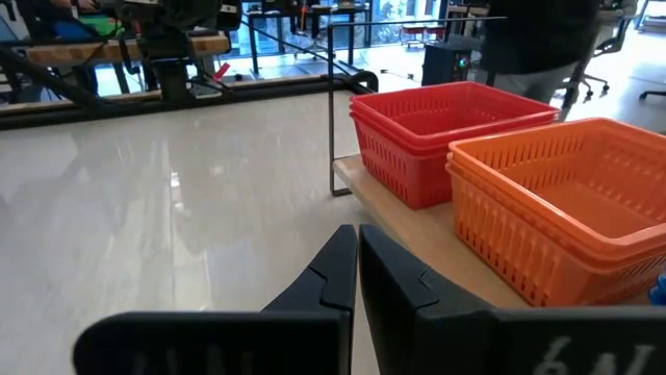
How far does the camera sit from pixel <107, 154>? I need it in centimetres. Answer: 44.0 centimetres
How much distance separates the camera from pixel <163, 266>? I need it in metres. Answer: 0.275 metres
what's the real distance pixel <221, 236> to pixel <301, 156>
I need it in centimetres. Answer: 16.4 centimetres
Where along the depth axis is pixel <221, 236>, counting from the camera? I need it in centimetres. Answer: 30.4 centimetres
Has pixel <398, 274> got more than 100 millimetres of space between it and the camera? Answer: no
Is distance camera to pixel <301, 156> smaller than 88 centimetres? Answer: yes
